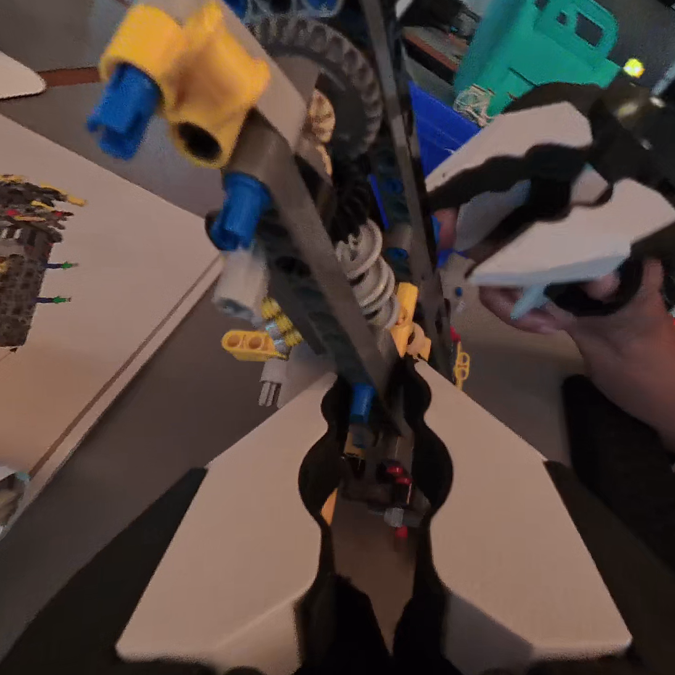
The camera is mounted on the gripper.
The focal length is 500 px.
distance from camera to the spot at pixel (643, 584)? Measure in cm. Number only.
6.3
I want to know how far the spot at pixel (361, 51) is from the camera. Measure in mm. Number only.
97
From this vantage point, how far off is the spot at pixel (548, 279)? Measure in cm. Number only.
17.5
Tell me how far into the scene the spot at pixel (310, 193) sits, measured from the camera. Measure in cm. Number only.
9.5
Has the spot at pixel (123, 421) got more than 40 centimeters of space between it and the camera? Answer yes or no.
no
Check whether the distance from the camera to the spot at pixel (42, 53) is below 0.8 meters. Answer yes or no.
yes
